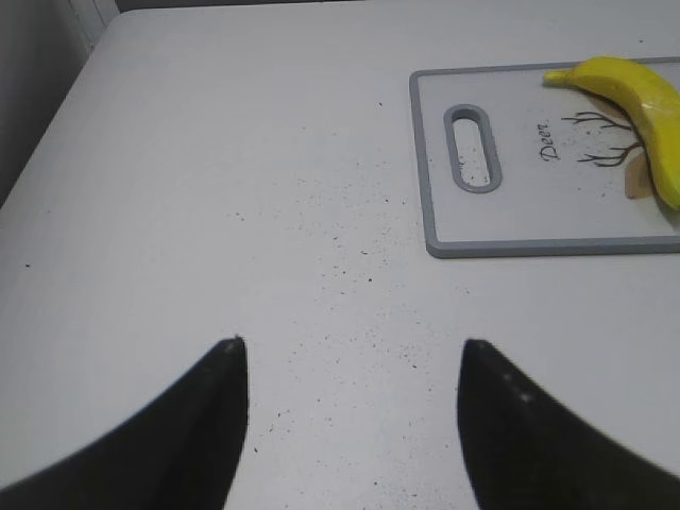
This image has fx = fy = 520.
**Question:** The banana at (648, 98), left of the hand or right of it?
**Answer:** right

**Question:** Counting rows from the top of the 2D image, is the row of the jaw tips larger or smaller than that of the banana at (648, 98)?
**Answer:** larger

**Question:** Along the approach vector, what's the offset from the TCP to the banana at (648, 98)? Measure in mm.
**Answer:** 348

